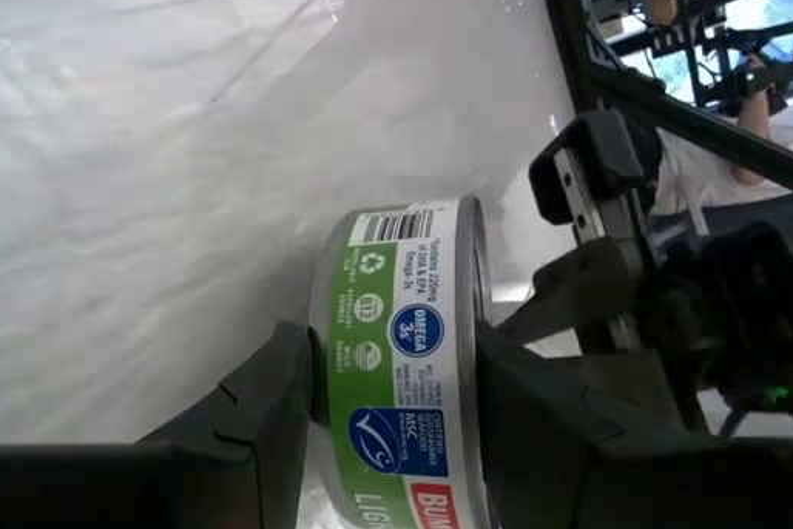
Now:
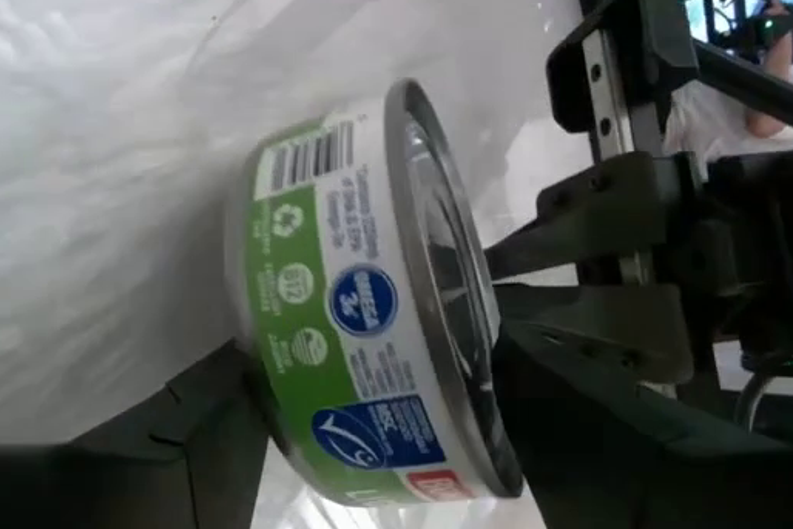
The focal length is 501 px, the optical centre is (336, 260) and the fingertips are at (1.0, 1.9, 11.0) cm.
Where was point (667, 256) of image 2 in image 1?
[646, 321]
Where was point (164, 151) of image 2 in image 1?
[168, 222]
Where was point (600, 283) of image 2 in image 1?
[598, 350]
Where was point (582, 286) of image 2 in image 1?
[584, 354]
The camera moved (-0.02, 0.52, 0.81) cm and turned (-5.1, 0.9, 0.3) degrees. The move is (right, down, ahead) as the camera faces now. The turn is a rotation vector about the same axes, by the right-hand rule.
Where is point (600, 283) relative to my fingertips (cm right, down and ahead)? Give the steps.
Match in image 1: (598, 350)
Lens distortion: small, but the parallax is too slight for a reliable depth
Depth: about 15.3 cm
Right of the camera = (x - centre x) * depth / focal length = (600 - 336) * 15.3 / 501 = 8.1 cm
Down from the camera = (y - centre y) * depth / focal length = (283 - 260) * 15.3 / 501 = 0.7 cm
From the fingertips = (right, down, depth) - fingertips = (8.1, 0.7, 15.3) - (1.0, 1.9, 11.0) = (7.1, -1.2, 4.3) cm
Is that point where the fingertips would close? no
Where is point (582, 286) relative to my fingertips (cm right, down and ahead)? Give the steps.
Match in image 1: (584, 354)
Lens distortion: small, but the parallax is too slight for a reliable depth
Depth: about 15.1 cm
Right of the camera = (x - centre x) * depth / focal length = (582 - 336) * 15.1 / 501 = 7.4 cm
Down from the camera = (y - centre y) * depth / focal length = (286 - 260) * 15.1 / 501 = 0.8 cm
From the fingertips = (right, down, depth) - fingertips = (7.4, 0.8, 15.1) - (1.0, 1.9, 11.0) = (6.4, -1.1, 4.1) cm
Is that point where the fingertips would close? no
